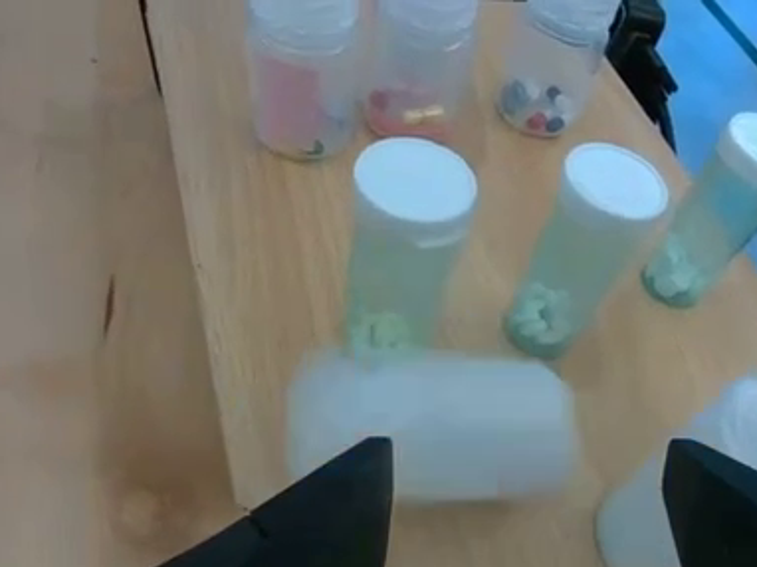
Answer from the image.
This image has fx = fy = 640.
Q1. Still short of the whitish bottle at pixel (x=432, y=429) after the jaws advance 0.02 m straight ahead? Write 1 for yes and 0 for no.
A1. 1

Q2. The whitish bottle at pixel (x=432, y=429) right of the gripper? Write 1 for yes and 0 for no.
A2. 0

